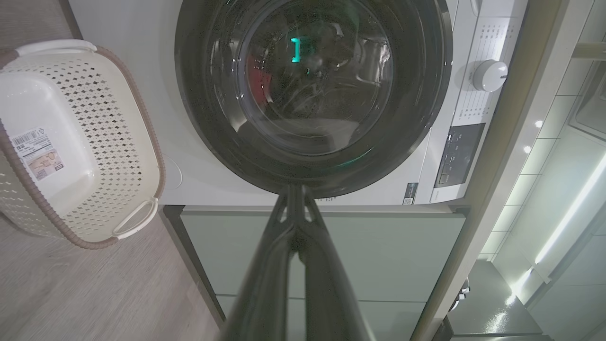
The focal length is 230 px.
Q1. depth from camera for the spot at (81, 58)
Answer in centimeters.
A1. 35.6 cm.

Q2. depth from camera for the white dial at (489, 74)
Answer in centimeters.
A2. 41.5 cm.

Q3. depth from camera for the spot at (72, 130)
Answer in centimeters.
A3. 44.4 cm.

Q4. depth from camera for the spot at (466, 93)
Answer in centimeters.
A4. 44.8 cm.

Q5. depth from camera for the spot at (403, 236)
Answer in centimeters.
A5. 64.1 cm.

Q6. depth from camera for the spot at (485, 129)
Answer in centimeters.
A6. 49.3 cm.

